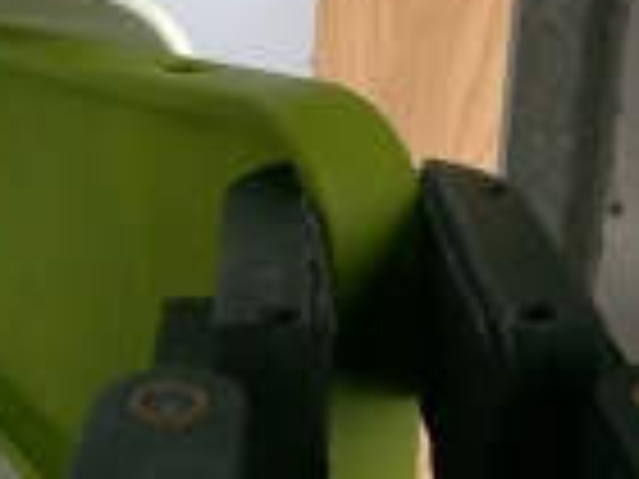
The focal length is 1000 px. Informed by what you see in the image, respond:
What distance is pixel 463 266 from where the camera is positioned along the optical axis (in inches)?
3.38

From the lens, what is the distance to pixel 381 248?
0.09m

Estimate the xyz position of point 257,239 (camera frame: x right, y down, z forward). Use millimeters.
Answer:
(-6, 0, 88)

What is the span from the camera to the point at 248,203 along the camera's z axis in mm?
95

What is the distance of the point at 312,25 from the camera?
270 millimetres

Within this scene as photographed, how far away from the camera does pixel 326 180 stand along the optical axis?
9.2cm

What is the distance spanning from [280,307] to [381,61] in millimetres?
244

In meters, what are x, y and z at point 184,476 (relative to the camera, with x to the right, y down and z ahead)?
(-0.009, 0.015, 0.064)

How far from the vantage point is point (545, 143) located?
4.255 feet

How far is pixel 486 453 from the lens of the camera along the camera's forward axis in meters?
0.08

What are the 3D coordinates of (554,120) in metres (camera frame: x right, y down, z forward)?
(0.304, -0.155, 1.295)

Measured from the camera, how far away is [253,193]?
96 millimetres

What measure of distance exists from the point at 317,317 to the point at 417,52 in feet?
0.83

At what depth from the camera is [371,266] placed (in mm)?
93
